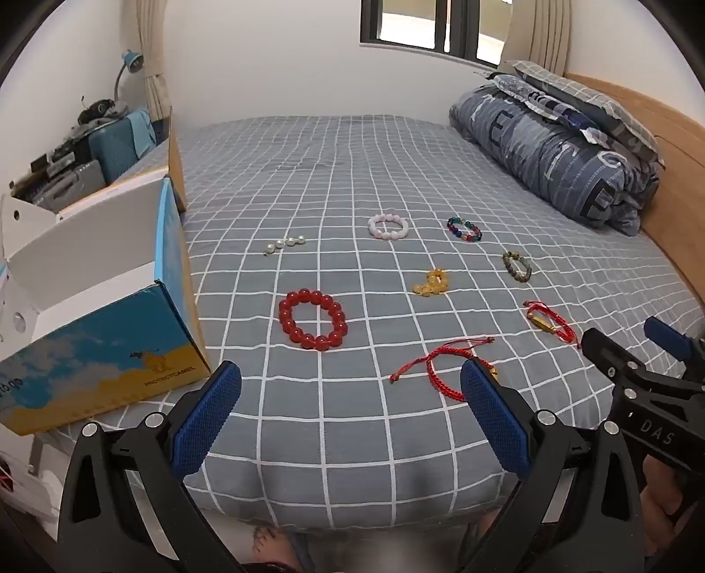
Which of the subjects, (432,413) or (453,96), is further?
(453,96)

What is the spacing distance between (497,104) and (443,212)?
0.742m

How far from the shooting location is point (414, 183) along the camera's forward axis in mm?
611

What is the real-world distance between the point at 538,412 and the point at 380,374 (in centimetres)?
16.8

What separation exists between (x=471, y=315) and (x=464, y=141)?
102.6cm

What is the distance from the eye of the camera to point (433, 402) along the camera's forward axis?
0.673 feet

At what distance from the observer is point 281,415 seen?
0.192 metres

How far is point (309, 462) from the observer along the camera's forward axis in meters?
0.167

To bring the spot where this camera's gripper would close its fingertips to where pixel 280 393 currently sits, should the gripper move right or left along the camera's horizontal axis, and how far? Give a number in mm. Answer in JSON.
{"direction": "left", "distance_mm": 58}

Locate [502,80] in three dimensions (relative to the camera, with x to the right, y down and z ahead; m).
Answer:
(0.591, -0.818, 0.690)

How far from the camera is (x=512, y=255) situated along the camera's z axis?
0.376 m

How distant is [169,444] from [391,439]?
167 mm

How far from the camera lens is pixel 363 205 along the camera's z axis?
481mm

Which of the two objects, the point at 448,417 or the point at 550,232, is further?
the point at 550,232

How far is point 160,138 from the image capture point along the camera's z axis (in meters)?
0.949

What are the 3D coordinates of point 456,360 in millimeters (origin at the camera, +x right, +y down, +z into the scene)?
(100, 67, 235)

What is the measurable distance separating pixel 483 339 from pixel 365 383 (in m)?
0.134

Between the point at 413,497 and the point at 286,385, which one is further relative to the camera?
the point at 286,385

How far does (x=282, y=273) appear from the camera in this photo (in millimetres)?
318

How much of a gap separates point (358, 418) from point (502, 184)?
811 mm

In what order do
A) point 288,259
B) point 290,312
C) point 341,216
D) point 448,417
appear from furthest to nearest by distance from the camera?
point 341,216
point 288,259
point 290,312
point 448,417

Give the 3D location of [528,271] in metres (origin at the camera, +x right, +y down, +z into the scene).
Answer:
(0.273, -0.028, 0.350)

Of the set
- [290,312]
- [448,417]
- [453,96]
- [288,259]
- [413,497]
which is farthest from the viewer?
[453,96]

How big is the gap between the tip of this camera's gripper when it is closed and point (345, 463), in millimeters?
99

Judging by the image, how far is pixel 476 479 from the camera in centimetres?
15.4

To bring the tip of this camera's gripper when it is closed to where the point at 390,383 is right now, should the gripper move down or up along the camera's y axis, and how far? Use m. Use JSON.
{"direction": "down", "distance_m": 0.045}

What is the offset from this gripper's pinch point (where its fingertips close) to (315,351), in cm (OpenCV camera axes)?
(-3.2, 2.2, 11.2)
